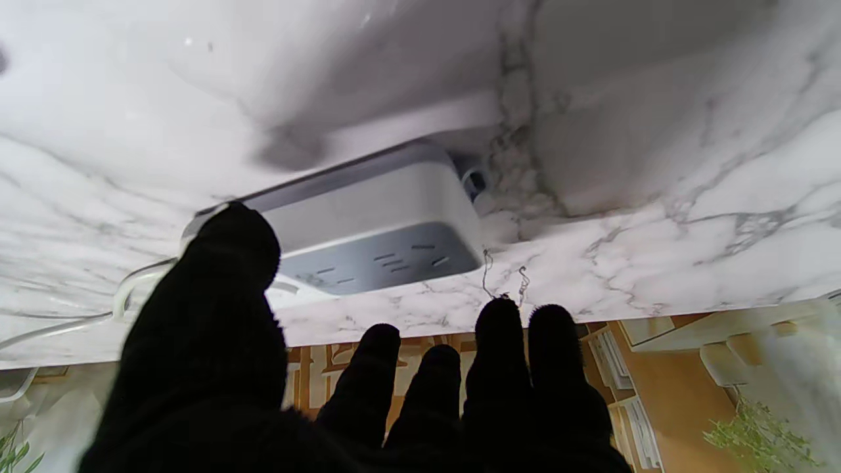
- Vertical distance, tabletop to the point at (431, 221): 2.7 cm
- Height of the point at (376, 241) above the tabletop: 2.9 cm
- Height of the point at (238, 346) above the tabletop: 6.3 cm
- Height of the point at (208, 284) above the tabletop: 5.2 cm
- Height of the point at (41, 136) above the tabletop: 0.0 cm
